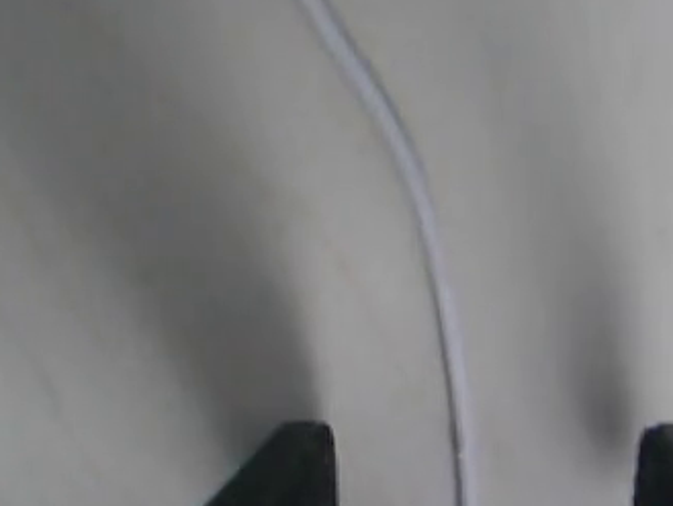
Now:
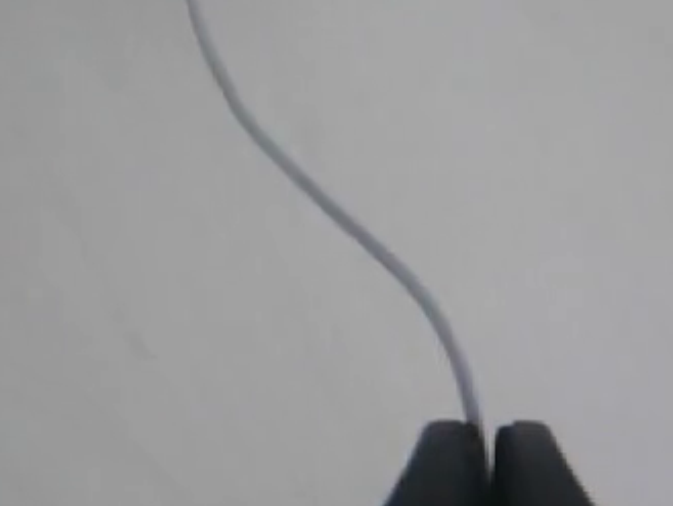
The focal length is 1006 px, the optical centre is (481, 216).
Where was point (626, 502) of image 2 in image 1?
out of view
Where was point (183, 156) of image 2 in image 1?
out of view
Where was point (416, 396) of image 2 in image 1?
out of view
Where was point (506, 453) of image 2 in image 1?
on the gripper
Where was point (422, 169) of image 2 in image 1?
out of view
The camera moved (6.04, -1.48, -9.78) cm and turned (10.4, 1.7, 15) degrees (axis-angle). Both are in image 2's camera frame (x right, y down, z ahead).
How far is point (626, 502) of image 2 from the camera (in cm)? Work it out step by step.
In image 1: out of view, so can't triangulate
Depth by eye ≈ 24.2 cm
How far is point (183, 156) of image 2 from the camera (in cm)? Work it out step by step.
In image 1: out of view, so can't triangulate
Depth by eye ≈ 23.1 cm
